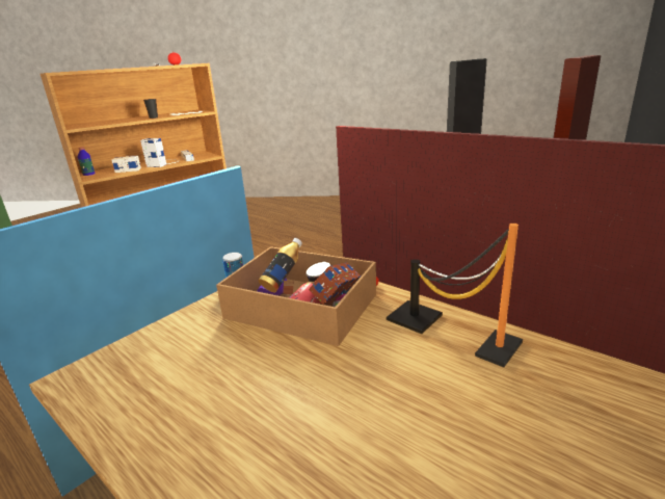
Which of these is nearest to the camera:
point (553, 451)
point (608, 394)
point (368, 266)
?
point (553, 451)

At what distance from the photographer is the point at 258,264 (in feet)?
4.837

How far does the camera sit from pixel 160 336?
4.189 feet

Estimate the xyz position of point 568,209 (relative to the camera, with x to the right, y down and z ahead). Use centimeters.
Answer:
(73.2, -12.4, 133.2)

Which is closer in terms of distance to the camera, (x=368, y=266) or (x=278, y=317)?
(x=278, y=317)

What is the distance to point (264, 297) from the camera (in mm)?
1231

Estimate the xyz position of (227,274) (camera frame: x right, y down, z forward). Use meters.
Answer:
(-0.364, 0.088, 1.482)

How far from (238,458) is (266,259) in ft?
2.496

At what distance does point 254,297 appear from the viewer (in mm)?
1250

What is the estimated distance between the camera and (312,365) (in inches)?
43.85

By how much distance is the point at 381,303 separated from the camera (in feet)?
4.511

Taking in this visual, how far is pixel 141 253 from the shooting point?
1559 millimetres

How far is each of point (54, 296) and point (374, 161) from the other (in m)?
1.231

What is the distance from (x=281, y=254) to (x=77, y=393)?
0.640 meters

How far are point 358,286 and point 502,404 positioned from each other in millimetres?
493

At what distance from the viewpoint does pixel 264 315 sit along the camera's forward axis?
126.0cm

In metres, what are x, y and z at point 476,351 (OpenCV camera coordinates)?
(0.369, 0.262, 1.101)

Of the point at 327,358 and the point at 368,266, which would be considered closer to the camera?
the point at 327,358

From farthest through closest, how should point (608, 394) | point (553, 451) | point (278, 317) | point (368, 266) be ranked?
1. point (368, 266)
2. point (278, 317)
3. point (608, 394)
4. point (553, 451)

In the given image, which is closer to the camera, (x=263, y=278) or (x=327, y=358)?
(x=327, y=358)

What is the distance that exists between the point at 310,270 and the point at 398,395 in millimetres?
530

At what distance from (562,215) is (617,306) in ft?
1.072

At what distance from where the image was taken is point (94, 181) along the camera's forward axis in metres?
2.364
